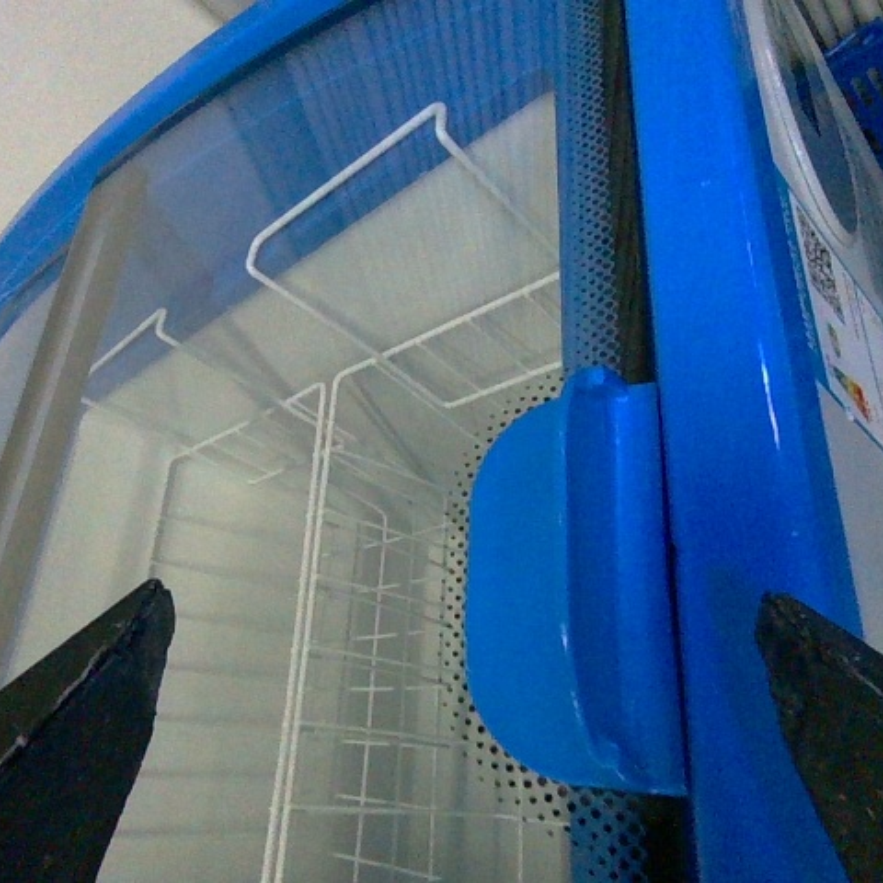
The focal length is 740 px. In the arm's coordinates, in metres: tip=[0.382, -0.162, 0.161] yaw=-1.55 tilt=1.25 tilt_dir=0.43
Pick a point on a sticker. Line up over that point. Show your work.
Sticker: at (867, 350)
Spot straight below the gripper: (620, 657)
Offset right in the picture ≈ 0.033 m
Offset up in the picture ≈ 0.097 m
Picture right, in the arm's axes = (cos(yaw), sin(yaw)) = (cos(-1.55), sin(-1.55)) = (0.021, -1.000)
Picture up, in the arm's axes = (-sin(yaw), cos(yaw)) = (1.000, 0.021)
Move = offset right · picture right + offset up · picture up = 0.033 · (0.021, -1.000) + 0.097 · (1.000, 0.021) = (0.098, -0.031) m
Target = tip + move = (0.382, -0.162) + (0.098, -0.031) = (0.480, -0.193) m
Distance to move = √(0.098² + (-0.031)²) = 0.103 m
Lined up to begin with (within 0.02 m)? 0.103 ≥ 0.02, so no
